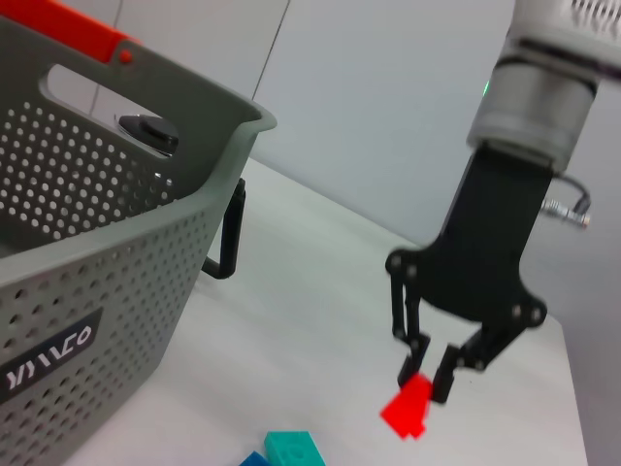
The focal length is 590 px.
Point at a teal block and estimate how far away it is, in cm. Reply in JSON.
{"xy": [289, 449], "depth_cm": 38.0}
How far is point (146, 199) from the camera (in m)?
0.41
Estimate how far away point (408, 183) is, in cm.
91.7
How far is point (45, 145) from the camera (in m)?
0.43
